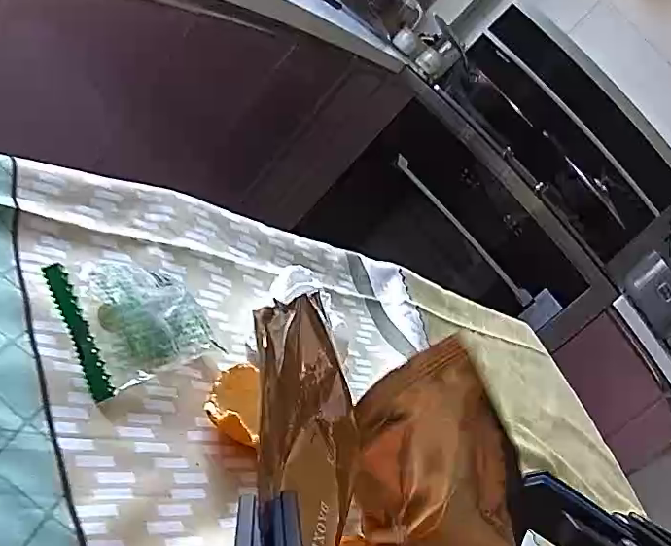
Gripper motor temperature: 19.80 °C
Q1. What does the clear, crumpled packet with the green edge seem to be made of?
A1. Thin plastic

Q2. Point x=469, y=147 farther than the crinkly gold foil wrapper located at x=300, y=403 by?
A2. Relative to the crinkly gold foil wrapper located at x=300, y=403, point x=469, y=147 is further back by 1.57 metres.

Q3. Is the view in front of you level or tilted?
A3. Tilted

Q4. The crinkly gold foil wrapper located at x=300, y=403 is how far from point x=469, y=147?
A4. The direct distance between point x=469, y=147 and the crinkly gold foil wrapper located at x=300, y=403 works out to 1.67 metres.

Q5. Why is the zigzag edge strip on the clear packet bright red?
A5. It isn't red; it's green.

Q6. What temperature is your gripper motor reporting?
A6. My gripper motor is reporting 19.80 °C.

